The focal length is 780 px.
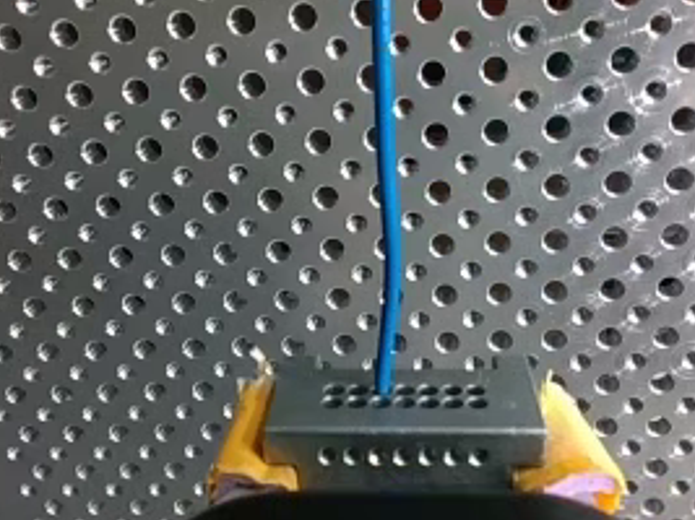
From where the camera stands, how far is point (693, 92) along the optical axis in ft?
0.812

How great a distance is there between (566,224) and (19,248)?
203 millimetres

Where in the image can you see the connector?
(407,412)

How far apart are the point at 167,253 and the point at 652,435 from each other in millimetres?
201

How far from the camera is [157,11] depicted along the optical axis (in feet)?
0.858

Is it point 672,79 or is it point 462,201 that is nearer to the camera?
point 672,79

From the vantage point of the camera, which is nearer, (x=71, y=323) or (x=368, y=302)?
(x=368, y=302)

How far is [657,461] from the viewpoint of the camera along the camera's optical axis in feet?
1.014

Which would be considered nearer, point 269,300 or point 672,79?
point 672,79

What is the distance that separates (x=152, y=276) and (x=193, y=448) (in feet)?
0.268

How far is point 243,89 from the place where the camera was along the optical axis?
0.882 ft

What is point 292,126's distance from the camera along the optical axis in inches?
10.66

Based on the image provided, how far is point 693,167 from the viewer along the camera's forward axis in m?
0.257

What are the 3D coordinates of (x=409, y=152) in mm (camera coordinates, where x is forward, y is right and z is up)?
(268, 21, 37)

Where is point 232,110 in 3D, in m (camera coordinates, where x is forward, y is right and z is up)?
(0.276, -0.039, 0.051)

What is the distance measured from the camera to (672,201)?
26.2 cm

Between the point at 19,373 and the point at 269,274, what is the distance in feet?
0.388

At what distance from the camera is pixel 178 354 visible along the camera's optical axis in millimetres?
316
